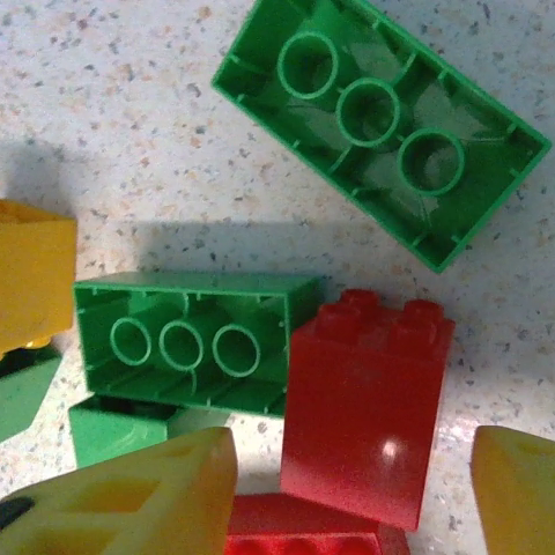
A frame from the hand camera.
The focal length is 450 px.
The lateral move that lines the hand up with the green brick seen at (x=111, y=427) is 61 millimetres to the left.
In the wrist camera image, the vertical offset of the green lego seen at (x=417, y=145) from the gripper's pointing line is 56 millimetres up.
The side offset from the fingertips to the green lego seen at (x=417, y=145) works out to 14 millimetres to the right.
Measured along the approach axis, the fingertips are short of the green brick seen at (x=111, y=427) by 18 millimetres.
